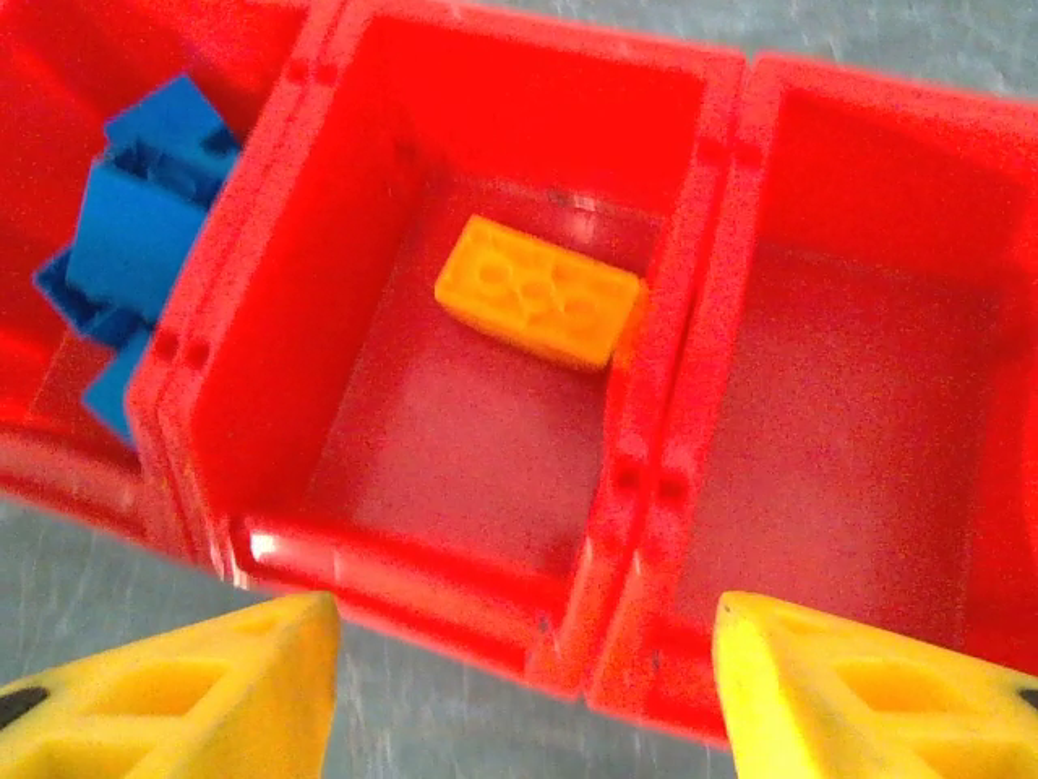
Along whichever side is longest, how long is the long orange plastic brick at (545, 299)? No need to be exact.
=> 6 cm
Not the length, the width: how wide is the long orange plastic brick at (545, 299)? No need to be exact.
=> 4 cm
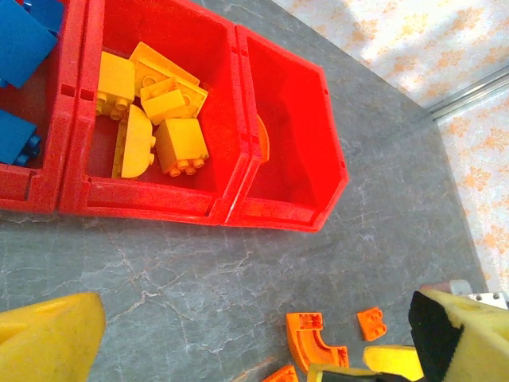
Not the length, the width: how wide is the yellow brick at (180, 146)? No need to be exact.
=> 4 cm
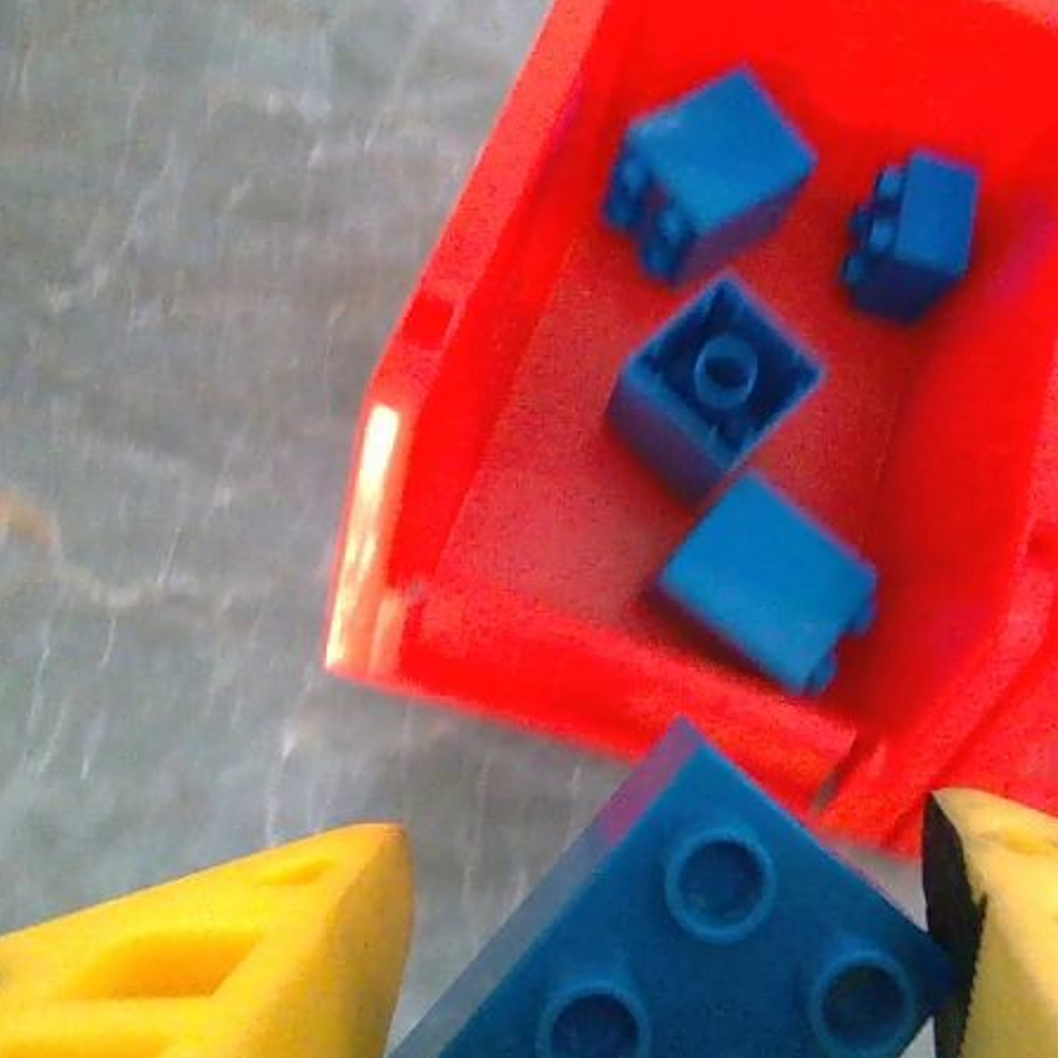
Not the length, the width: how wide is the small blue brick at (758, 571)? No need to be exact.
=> 4 cm
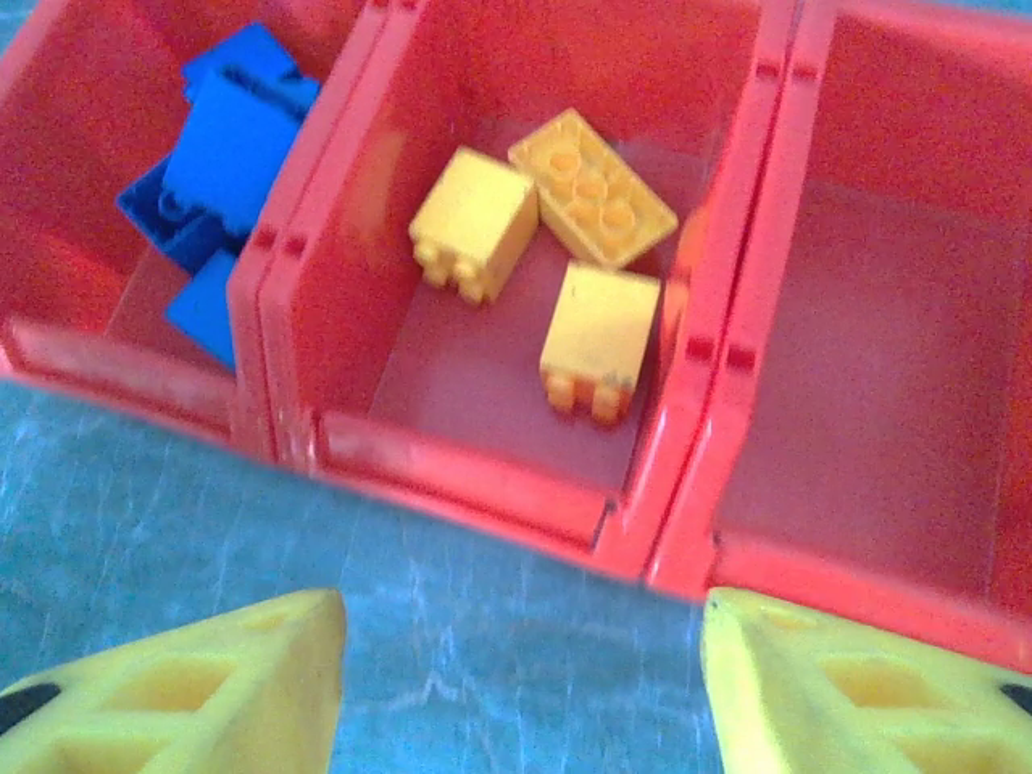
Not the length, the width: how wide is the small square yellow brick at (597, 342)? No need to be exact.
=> 3 cm
